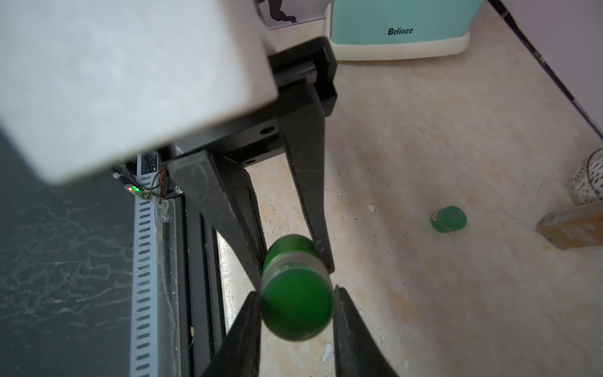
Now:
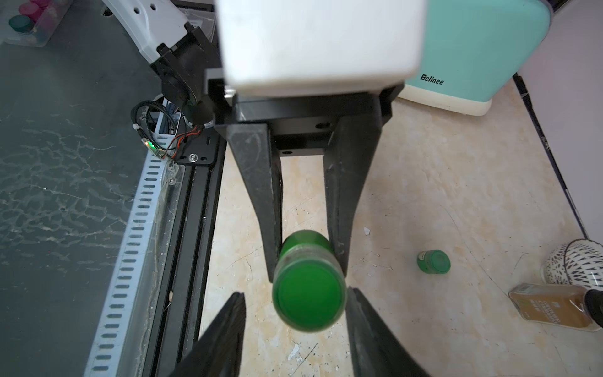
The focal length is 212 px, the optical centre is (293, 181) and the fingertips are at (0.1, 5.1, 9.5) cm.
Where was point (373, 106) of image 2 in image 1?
[309, 96]
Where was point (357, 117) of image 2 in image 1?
[295, 113]
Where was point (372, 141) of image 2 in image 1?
[317, 132]
